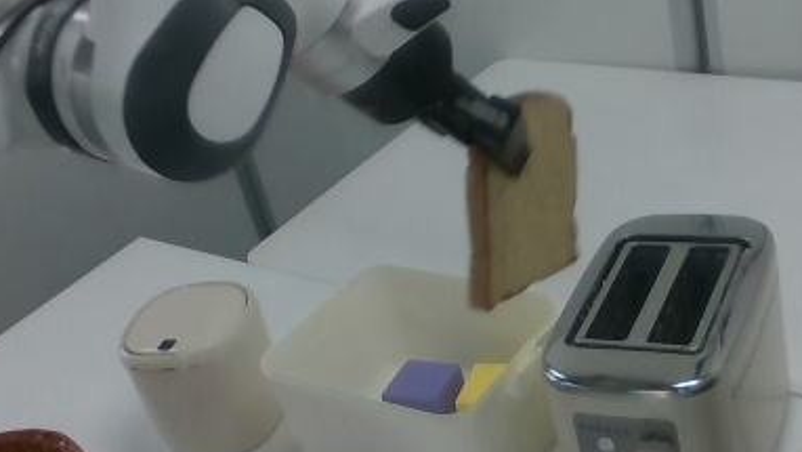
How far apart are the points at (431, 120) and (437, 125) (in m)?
0.005
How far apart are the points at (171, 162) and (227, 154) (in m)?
0.030
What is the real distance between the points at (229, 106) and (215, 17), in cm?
4.5
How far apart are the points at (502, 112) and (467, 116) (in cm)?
2.4
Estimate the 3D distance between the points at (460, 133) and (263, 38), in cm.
21.0
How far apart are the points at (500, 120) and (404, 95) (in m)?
0.065
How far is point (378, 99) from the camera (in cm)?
76.9
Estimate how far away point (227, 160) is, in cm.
66.9
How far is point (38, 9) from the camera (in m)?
0.691
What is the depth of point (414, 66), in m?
0.762
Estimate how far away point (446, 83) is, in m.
0.784
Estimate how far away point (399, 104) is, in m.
0.776
